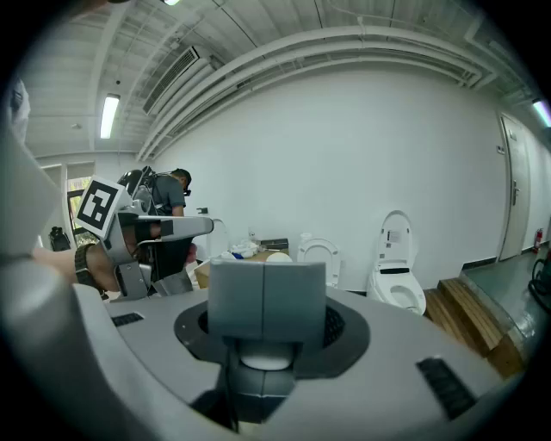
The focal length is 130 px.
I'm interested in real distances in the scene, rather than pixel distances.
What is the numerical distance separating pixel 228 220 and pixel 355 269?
5.446 feet

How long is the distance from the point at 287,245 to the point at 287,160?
879 millimetres

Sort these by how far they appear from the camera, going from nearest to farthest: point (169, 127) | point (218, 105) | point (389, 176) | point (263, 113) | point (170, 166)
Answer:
point (389, 176) < point (263, 113) < point (218, 105) < point (169, 127) < point (170, 166)

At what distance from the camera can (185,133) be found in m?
1.885

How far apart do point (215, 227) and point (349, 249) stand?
155.4 cm

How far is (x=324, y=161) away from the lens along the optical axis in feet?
3.724

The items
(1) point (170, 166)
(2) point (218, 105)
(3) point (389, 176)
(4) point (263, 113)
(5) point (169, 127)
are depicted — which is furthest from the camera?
(1) point (170, 166)

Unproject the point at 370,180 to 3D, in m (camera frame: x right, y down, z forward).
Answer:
(0.851, -0.350, 0.992)

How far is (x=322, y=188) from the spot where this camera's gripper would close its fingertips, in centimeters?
122.8

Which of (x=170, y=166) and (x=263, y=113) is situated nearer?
(x=263, y=113)

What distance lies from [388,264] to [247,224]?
1583 mm

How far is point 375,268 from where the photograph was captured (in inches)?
37.27

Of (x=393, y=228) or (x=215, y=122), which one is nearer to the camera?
(x=393, y=228)

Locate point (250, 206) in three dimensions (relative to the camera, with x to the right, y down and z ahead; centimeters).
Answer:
(-30.0, -16.0, 155.8)

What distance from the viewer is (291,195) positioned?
1.334 meters

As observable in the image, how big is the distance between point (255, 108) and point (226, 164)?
792 millimetres

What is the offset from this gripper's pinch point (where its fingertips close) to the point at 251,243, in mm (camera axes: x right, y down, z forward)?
(-239, 194, 1214)

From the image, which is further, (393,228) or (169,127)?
(169,127)

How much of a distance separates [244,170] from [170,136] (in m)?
2.011

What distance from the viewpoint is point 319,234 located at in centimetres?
128.6

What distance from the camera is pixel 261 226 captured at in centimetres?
155.2

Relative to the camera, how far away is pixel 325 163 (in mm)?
1135

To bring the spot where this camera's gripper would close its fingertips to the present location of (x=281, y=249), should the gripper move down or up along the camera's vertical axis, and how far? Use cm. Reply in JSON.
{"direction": "down", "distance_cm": 25.1}

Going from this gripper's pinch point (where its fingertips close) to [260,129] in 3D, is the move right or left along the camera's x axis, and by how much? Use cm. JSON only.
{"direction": "left", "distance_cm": 17.0}

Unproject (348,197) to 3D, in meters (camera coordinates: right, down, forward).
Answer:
(0.672, -0.202, 1.107)

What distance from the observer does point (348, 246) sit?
1185mm

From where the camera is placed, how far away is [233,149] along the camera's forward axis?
4.990ft
